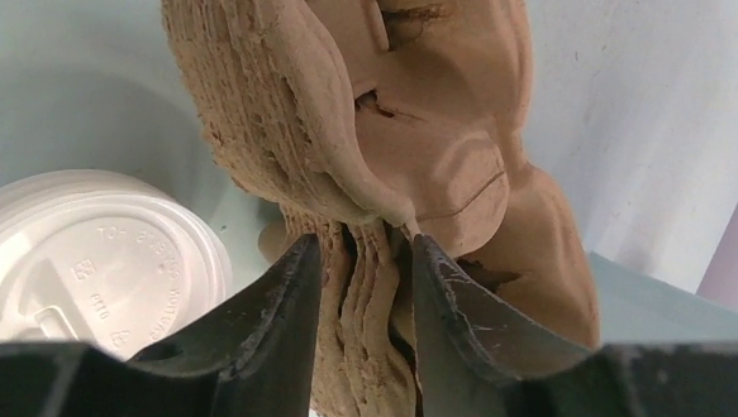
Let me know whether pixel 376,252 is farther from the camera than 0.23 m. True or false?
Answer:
false
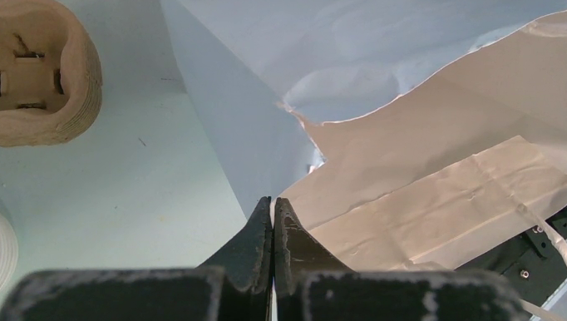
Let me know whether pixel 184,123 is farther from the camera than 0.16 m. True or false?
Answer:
true
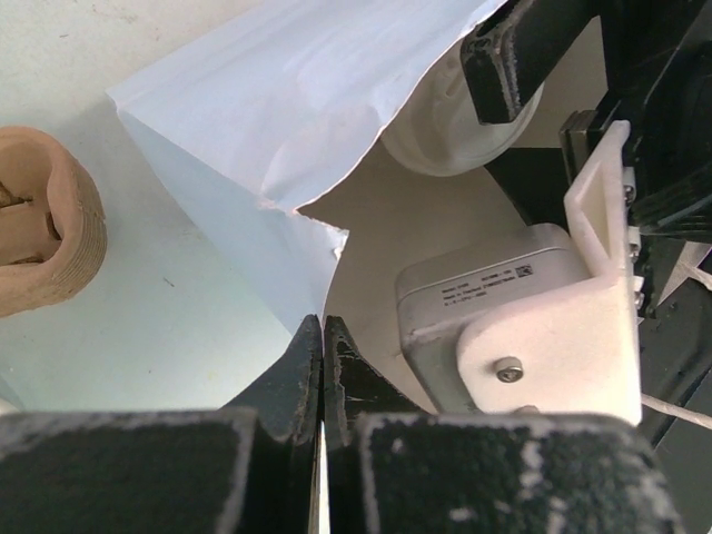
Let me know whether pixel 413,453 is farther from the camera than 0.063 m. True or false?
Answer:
false
